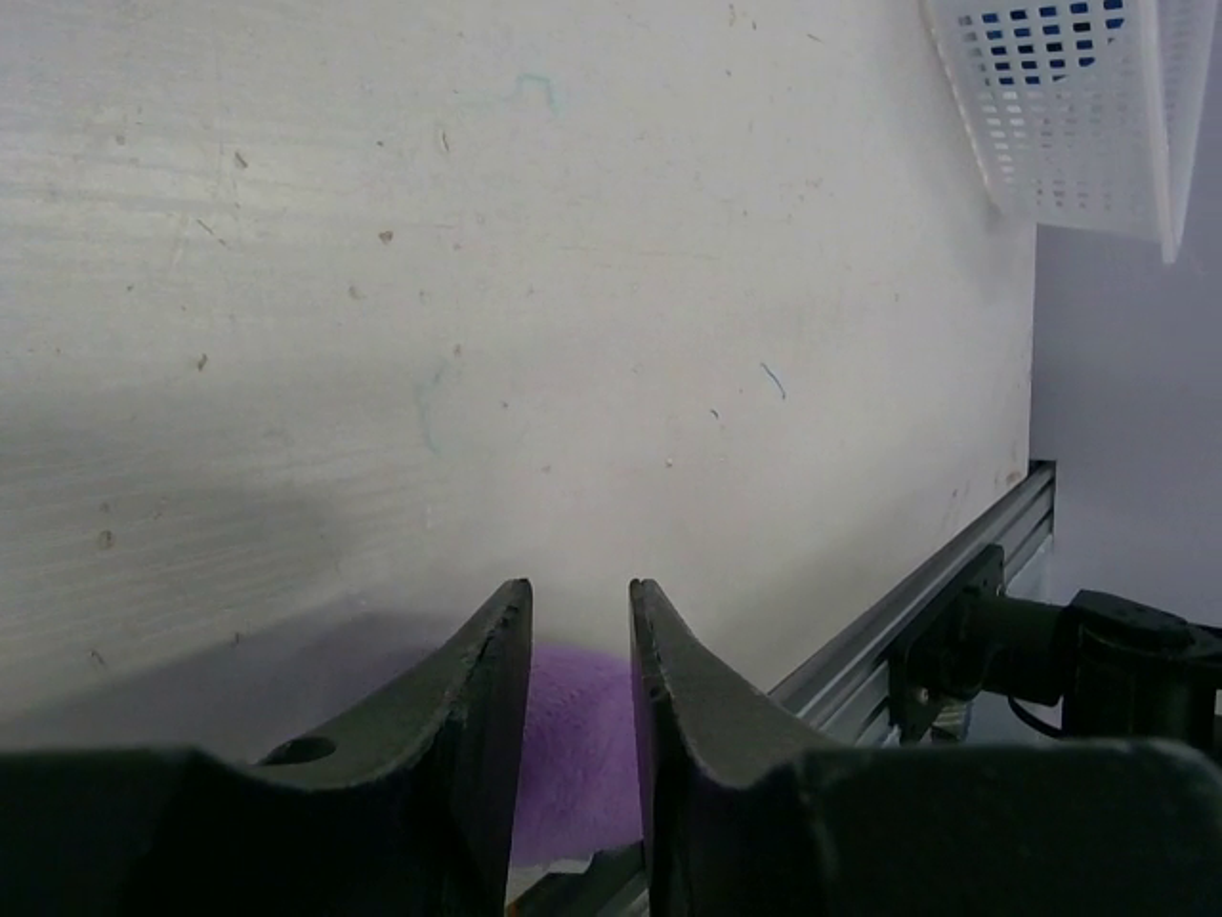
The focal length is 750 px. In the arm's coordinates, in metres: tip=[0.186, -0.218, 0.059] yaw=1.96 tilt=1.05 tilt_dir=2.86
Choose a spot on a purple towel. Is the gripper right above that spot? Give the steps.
Purple towel: at (558, 820)
Spot straight below the gripper: (428, 549)
Offset right in the picture ≈ 0.008 m
Offset up in the picture ≈ -0.059 m
Picture right, in the arm's axes = (cos(yaw), sin(yaw)) = (cos(1.96), sin(1.96)) = (-0.379, 0.925)
Picture up, in the arm's axes = (-sin(yaw), cos(yaw)) = (-0.925, -0.379)
Move = offset right × picture right + offset up × picture up = 0.008 × (-0.379, 0.925) + (-0.059) × (-0.925, -0.379) = (0.052, 0.030) m
New position = tip + move = (0.186, -0.218) + (0.052, 0.030) = (0.238, -0.188) m
Length of the move = √(0.052² + 0.030²) = 0.060 m
Lined up (within 0.02 m)? 0.060 ≥ 0.02, so no
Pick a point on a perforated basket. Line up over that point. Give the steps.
Perforated basket: at (1079, 94)
Spot straight below the gripper: (428, 549)
Offset right in the picture ≈ 0.349 m
Offset up in the picture ≈ 0.196 m
Picture right, in the arm's axes = (cos(yaw), sin(yaw)) = (cos(1.96), sin(1.96)) = (-0.379, 0.925)
Picture up, in the arm's axes = (-sin(yaw), cos(yaw)) = (-0.925, -0.379)
Move = offset right × picture right + offset up × picture up = 0.349 × (-0.379, 0.925) + 0.196 × (-0.925, -0.379) = (-0.314, 0.249) m
New position = tip + move = (0.186, -0.218) + (-0.314, 0.249) = (-0.128, 0.031) m
Length of the move = √((-0.314)² + 0.249²) = 0.401 m
Already lined up (within 0.02 m)? 0.401 ≥ 0.02, so no
